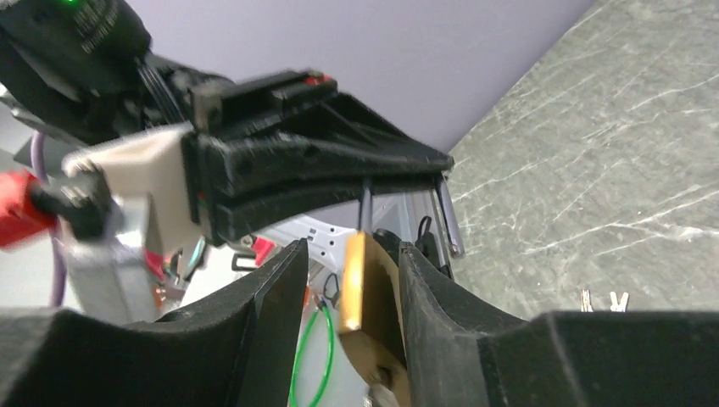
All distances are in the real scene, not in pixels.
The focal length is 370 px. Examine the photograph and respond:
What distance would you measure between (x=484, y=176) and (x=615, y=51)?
0.240 metres

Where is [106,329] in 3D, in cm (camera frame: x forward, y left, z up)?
(3.7, 2.7, -1.3)

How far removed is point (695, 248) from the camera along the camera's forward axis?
1.018ft

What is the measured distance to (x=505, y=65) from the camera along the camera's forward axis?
0.649 m

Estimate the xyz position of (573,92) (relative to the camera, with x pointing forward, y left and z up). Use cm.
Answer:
(51.0, -29.0, 15.2)

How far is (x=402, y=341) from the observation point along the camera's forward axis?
5.10 inches

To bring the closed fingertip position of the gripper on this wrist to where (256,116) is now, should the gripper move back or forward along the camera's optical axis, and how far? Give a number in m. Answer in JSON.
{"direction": "forward", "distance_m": 0.029}

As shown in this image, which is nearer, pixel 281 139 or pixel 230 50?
pixel 281 139

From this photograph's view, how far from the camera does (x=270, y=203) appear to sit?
7.02 inches

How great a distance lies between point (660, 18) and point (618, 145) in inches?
6.98

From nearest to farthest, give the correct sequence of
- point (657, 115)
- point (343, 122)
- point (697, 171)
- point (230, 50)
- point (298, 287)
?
point (298, 287)
point (343, 122)
point (697, 171)
point (657, 115)
point (230, 50)

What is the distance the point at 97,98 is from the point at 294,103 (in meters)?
0.110

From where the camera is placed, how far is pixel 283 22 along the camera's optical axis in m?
0.600

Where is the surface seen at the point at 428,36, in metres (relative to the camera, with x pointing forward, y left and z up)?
(0.617, -0.105, 0.279)

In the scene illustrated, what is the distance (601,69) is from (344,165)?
0.471m

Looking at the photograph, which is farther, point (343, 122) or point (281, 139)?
point (343, 122)

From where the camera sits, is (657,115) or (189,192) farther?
(657,115)

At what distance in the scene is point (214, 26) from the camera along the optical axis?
0.602m

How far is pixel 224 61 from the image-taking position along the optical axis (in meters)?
0.640

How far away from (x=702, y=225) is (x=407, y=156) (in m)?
0.295

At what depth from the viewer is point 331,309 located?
2.699 ft

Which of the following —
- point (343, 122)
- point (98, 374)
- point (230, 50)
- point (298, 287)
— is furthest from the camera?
point (230, 50)

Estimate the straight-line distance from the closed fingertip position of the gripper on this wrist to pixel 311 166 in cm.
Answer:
5.0

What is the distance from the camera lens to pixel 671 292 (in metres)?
0.311

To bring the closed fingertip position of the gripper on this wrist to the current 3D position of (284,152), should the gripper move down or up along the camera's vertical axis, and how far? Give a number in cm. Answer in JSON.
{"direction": "up", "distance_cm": 4.1}

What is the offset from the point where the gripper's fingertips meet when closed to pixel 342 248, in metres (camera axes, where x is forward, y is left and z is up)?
(0.346, 0.025, -0.043)

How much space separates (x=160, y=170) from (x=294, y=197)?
6.1cm
